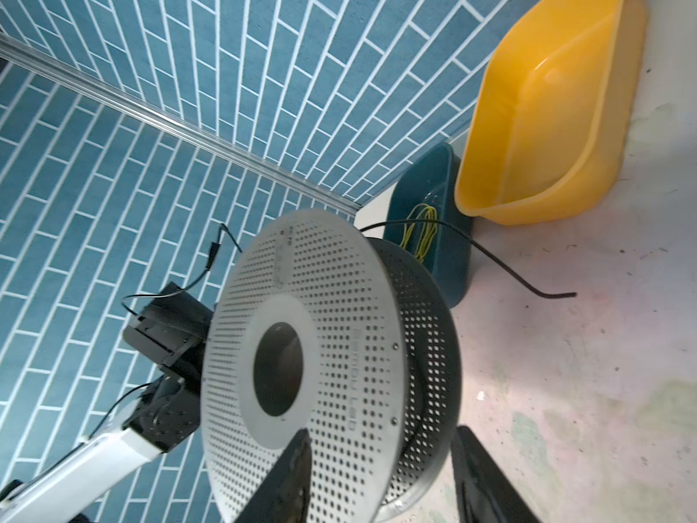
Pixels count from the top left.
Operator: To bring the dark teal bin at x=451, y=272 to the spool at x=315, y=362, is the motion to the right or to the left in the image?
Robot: Left
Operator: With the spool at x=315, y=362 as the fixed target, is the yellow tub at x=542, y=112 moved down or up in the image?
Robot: Down
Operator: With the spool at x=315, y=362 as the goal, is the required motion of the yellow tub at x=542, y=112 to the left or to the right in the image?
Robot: Left
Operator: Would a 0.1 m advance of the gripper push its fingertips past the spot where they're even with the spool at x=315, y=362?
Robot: Yes
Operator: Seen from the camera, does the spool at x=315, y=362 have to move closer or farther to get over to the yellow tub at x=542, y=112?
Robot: Farther
